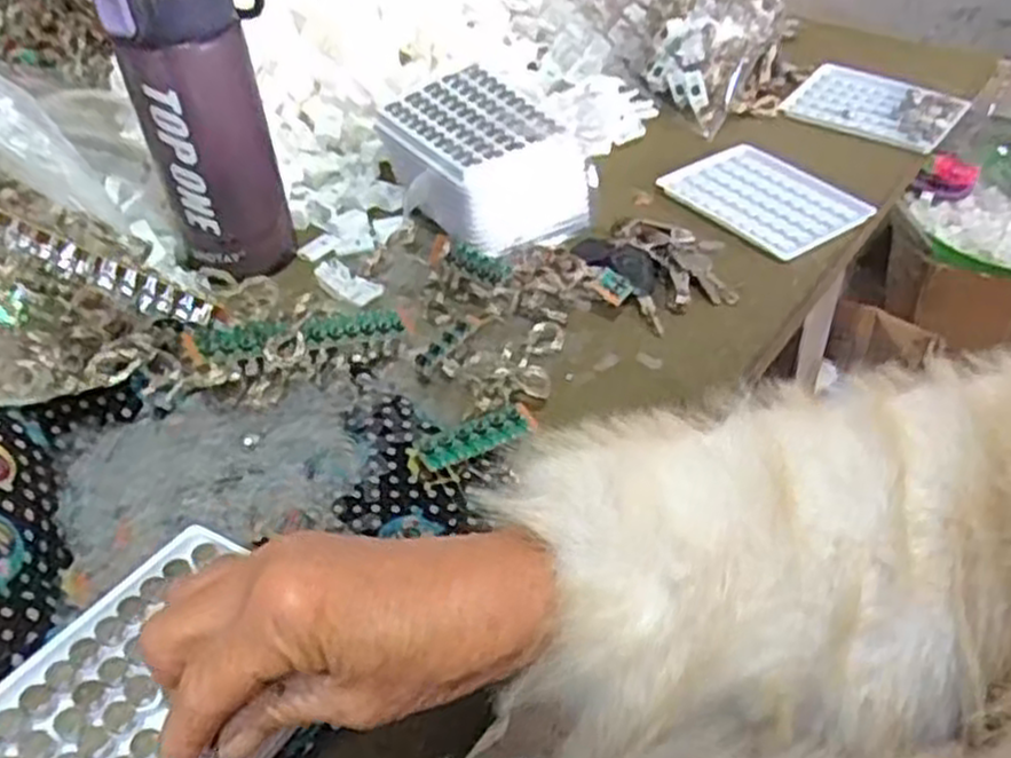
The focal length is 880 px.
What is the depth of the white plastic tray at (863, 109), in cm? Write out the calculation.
Edge pixels: (797, 86), (952, 129)
Actual span ≈ 13.3 cm
Apparent span = √((952 − 797)² + (129 − 86)²) = 161 px
Distance = focal length × actual span / apparent span = 880 × 13.3 / 161 = 72.7 cm
